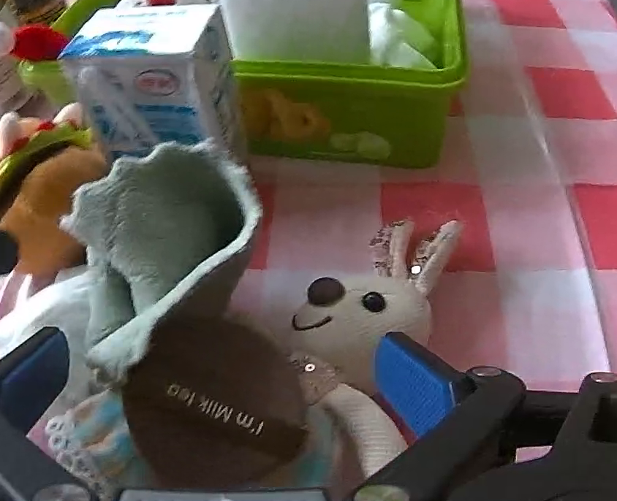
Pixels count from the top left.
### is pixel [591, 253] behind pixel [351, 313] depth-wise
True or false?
true

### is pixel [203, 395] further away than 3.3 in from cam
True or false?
true

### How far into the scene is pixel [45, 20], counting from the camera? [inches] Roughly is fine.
roughly 15 in

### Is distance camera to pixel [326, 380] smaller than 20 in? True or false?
true

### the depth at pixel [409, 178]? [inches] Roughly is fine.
roughly 11 in

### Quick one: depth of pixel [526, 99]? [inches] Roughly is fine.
roughly 13 in

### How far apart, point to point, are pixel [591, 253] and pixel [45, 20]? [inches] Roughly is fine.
roughly 17 in

